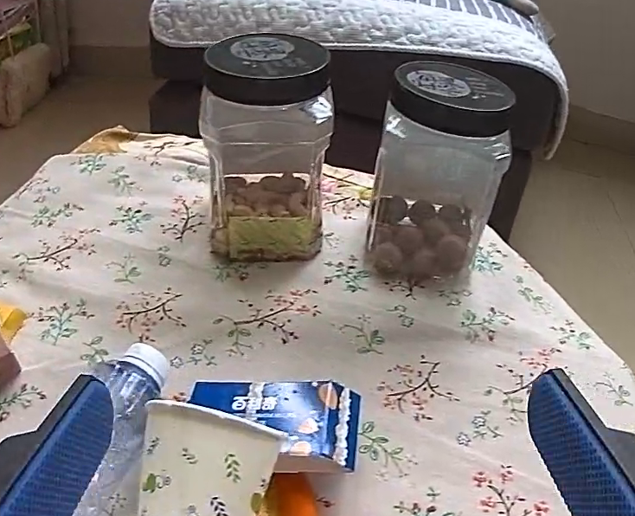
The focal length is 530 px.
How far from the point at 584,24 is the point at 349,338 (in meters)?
1.09

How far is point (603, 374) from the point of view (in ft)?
1.21

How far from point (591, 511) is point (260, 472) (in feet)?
0.60

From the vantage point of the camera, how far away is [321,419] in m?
0.29

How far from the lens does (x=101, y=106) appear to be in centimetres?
119.5

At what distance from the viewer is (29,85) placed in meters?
1.12

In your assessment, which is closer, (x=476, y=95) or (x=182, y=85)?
(x=476, y=95)

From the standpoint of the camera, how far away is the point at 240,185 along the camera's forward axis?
0.39 m

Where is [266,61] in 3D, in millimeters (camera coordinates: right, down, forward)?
(-36, -137, 355)

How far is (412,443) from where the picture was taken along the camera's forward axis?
0.32m

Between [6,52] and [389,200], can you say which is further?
[6,52]

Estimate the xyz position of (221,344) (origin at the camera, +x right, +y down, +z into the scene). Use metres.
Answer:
(-0.068, 0.061, 0.372)

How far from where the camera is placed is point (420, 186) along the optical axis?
37.4 centimetres

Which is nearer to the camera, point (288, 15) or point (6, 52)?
point (288, 15)

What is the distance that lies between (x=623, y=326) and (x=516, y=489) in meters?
0.60

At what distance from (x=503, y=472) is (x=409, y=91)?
0.850ft

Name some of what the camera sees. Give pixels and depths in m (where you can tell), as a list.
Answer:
- floral tablecloth (503,355): 0.381 m
- paper cup (200,494): 0.226 m
- blue carton (298,424)
- crushed clear bottle (131,379)

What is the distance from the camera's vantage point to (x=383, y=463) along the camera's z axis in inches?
12.22
